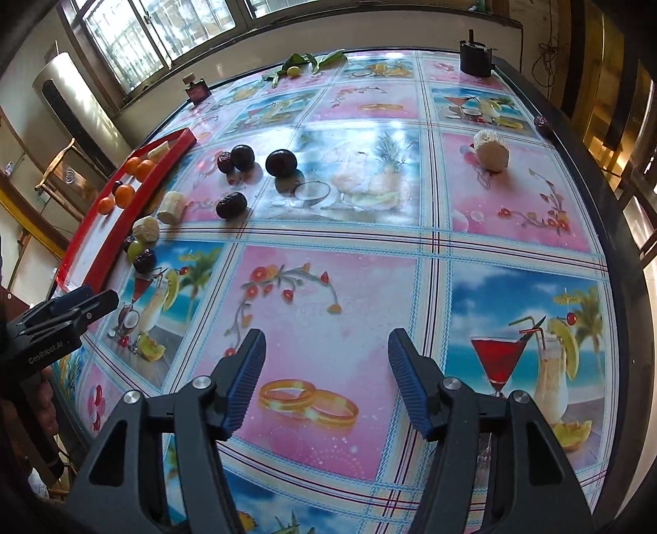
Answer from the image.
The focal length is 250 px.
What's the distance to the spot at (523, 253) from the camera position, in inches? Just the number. 5.0
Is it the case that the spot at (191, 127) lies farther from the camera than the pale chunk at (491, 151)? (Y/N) Y
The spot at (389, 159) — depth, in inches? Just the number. 7.6
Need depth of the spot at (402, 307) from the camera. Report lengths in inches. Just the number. 5.2
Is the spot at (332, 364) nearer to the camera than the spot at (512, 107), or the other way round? spot at (332, 364)
